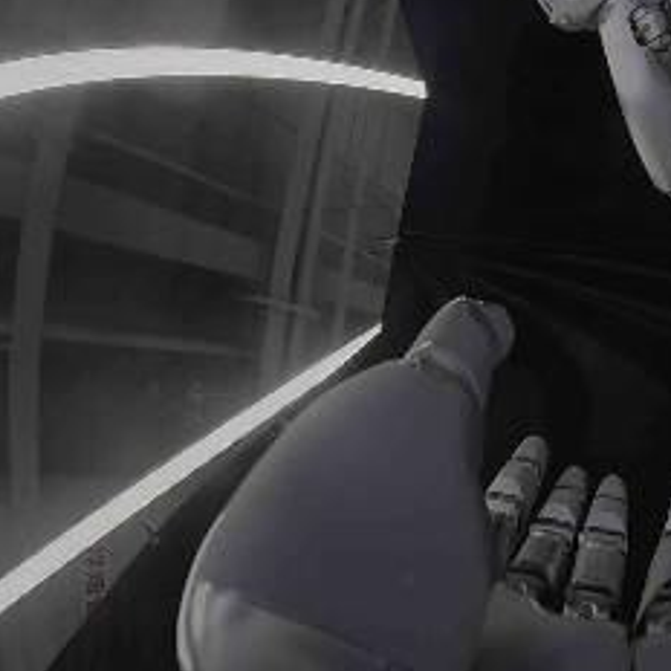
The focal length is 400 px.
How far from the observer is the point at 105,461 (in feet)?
6.480

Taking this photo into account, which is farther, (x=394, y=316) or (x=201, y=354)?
(x=201, y=354)

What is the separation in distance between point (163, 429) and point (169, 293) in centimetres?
59.4

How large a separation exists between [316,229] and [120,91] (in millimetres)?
1238

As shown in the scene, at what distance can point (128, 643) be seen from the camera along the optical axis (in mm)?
721

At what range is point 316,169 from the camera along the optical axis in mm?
2283

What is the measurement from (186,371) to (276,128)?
124.7 centimetres

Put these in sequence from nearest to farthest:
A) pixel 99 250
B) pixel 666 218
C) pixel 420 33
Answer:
pixel 666 218
pixel 420 33
pixel 99 250

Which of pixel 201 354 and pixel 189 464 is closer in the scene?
pixel 189 464

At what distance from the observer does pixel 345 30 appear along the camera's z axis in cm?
230.7

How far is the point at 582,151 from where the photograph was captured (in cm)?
97.6

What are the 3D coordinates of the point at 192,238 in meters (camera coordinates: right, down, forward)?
(-0.780, -0.413, 2.094)

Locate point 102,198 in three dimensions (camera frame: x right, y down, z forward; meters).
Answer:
(-1.169, -0.534, 1.794)

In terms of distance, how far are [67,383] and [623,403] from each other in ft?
7.564

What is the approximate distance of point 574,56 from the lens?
96.4 centimetres

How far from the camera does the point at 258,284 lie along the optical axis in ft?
7.653

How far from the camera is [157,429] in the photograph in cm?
212.2

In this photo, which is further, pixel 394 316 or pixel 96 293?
pixel 96 293

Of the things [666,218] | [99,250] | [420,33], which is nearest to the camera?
[666,218]

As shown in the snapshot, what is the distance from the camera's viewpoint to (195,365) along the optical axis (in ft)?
7.223

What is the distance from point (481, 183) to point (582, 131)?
0.361 m

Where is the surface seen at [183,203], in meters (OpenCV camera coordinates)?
(-0.834, -0.561, 2.071)

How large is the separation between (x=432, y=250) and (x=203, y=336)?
4.640ft
